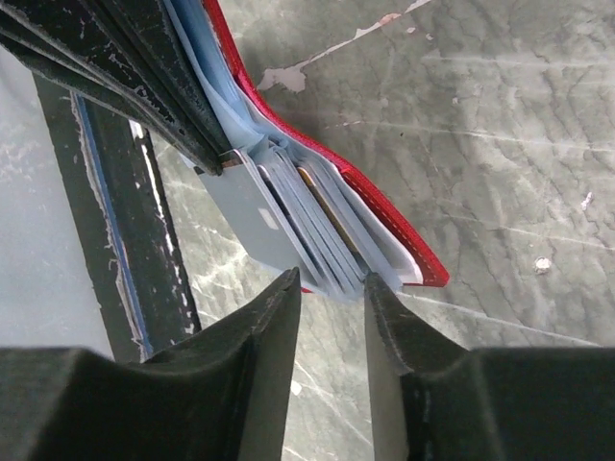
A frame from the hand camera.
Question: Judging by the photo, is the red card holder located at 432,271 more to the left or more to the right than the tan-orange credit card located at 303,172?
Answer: right

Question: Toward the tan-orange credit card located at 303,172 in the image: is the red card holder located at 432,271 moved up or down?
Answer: up

